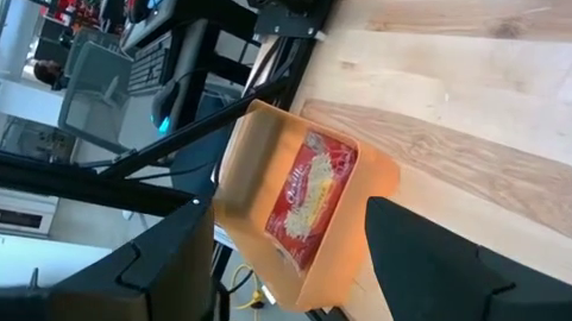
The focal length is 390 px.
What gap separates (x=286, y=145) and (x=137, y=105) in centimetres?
84.7

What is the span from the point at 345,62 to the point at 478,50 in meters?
0.186

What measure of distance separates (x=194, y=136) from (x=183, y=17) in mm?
473

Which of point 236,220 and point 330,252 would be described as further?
point 236,220

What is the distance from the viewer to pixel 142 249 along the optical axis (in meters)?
0.071

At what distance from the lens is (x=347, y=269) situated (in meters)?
0.405

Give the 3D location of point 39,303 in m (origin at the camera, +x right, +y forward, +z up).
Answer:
(-0.022, 0.034, -0.013)

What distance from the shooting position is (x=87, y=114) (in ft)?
5.704

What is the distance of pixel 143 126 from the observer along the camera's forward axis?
44.16 inches

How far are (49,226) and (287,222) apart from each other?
4.730 metres

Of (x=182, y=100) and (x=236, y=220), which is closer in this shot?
(x=236, y=220)

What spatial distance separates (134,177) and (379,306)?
0.362m

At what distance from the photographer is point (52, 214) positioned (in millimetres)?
4268

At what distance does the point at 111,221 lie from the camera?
4.026 meters

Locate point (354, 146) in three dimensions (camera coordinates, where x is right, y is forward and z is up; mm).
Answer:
(71, 411, 15)

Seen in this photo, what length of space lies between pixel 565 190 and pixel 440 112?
12.7 centimetres

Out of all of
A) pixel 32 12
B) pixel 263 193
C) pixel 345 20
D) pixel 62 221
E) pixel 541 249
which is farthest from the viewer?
pixel 62 221

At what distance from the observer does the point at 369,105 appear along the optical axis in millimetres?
460

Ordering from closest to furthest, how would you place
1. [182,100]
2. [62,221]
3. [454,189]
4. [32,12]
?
[454,189]
[182,100]
[32,12]
[62,221]

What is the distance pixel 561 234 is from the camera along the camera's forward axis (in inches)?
10.99

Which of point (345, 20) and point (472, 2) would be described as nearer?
point (472, 2)

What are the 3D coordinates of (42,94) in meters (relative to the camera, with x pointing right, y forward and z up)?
(-2.711, 4.038, 0.732)

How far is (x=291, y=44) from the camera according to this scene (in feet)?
2.042
